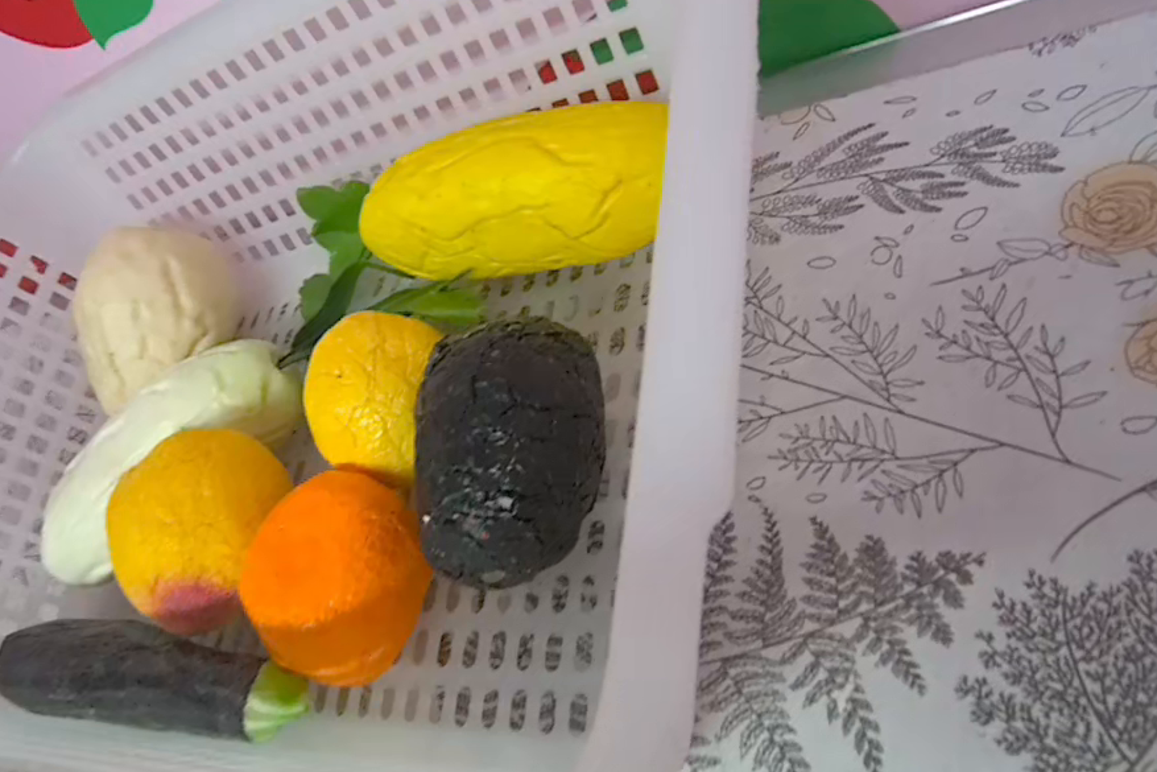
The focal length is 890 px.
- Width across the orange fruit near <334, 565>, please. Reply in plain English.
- Probably around 0.055 meters.
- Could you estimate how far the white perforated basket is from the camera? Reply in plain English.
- The white perforated basket sits about 0.311 meters away.
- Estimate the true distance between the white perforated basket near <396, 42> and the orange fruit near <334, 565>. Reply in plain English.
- Roughly 0.173 meters in a straight line.
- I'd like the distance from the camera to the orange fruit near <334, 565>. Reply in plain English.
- 0.254 meters, roughly.
